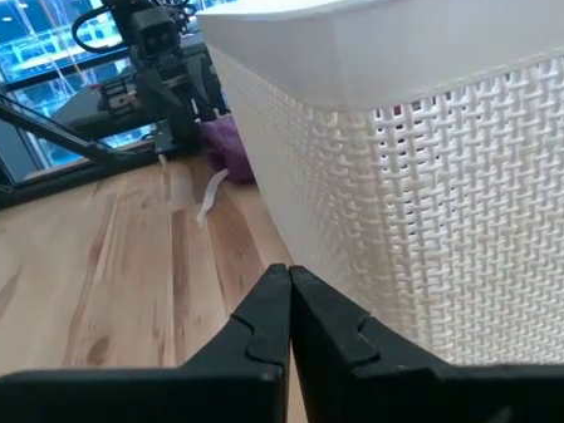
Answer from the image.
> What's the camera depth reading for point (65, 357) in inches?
It's about 12.8 inches away.
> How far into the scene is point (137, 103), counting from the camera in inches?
It's 20.7 inches away.
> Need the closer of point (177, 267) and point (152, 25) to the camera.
Going with point (177, 267).
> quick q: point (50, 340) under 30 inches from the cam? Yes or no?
yes
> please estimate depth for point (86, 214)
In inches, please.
It's 23.1 inches away.
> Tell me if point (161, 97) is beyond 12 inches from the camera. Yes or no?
yes
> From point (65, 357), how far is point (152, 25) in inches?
Approximately 15.3 inches.
